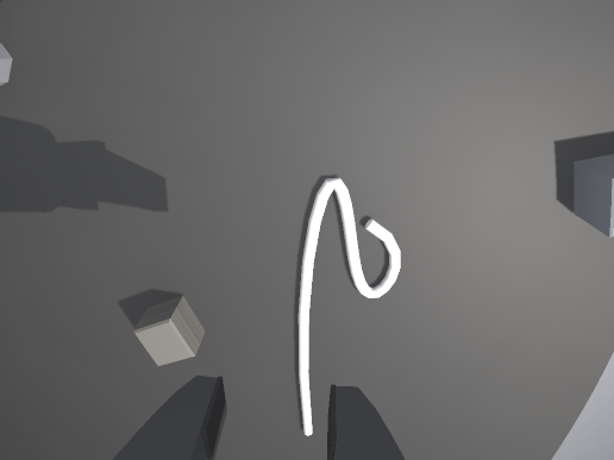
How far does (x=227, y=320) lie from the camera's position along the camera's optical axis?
241mm

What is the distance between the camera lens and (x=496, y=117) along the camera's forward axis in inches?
7.53

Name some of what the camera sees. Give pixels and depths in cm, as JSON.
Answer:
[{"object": "cube", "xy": [170, 332], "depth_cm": 21.2}]

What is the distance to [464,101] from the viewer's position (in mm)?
189

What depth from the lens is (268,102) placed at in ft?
0.634

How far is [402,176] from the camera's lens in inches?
8.09

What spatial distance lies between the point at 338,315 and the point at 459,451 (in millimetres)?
182

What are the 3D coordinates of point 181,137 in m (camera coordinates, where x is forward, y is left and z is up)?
(0.200, 0.066, 0.049)

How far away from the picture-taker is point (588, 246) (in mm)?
217

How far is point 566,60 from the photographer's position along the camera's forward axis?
17.7 centimetres

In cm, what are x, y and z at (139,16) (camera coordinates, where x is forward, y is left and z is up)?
(17.6, 8.7, 11.1)

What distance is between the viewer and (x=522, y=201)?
20.8 cm
